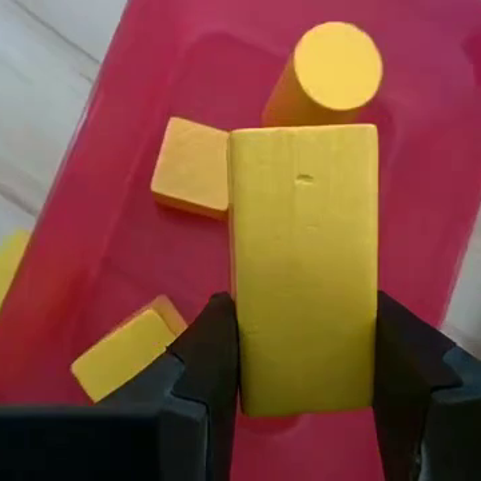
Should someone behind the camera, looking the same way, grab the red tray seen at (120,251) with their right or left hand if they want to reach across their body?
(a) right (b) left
a
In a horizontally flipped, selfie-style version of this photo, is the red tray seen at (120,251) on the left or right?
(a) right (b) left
a
